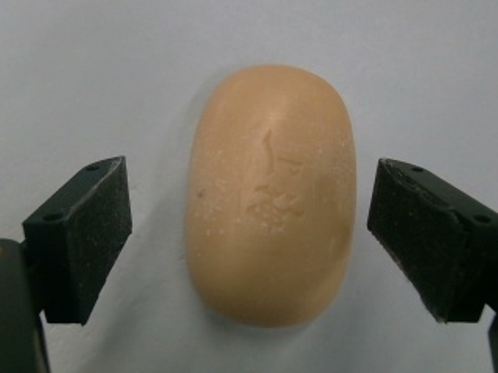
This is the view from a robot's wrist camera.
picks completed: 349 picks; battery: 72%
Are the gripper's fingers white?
No, they're black.
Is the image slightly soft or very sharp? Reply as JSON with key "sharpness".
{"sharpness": "slightly soft"}
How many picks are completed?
349 picks have been completed.
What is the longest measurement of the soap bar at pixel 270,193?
around 8.9 centimeters
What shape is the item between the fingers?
Rounded oblong
